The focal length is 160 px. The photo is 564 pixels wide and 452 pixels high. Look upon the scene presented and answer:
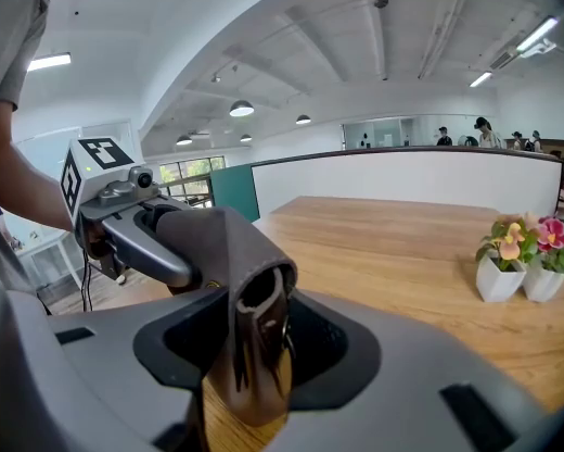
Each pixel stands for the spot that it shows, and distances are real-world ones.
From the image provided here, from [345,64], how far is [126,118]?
5707 millimetres

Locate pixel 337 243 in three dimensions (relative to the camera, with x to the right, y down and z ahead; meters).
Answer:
(0.152, 0.050, 0.442)

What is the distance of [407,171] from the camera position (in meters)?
0.64

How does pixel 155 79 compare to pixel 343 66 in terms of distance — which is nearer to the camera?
pixel 155 79

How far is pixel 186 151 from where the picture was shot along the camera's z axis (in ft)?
15.88

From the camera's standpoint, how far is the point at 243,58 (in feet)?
8.12

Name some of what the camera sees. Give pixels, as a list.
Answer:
- strap (240, 258)

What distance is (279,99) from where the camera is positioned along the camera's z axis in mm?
4834

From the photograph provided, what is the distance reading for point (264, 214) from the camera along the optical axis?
47.46 inches

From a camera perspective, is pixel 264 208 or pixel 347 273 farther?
pixel 264 208

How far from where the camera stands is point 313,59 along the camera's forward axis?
3036mm

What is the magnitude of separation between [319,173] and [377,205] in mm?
359

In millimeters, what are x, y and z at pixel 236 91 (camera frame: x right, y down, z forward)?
(-1271, -3999, 3849)

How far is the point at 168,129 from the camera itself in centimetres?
415.9

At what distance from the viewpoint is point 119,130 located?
6.262ft

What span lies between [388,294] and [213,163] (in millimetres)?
7148

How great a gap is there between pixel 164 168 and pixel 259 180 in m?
5.37

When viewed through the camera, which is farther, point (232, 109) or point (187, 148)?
point (187, 148)
